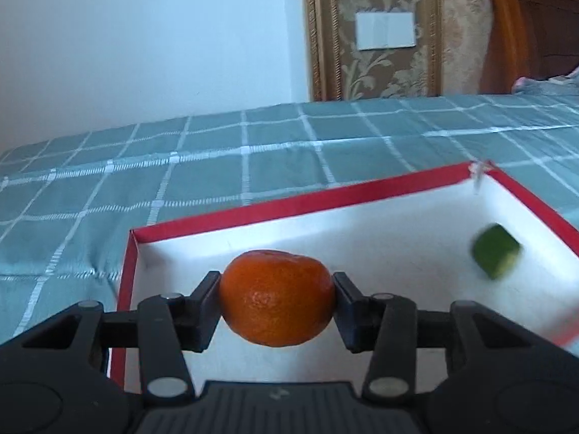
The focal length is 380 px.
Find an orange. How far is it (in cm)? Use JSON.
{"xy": [276, 295], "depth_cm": 12.1}
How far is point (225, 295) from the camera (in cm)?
12.7
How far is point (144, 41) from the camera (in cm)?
74.7
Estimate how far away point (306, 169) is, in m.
0.417
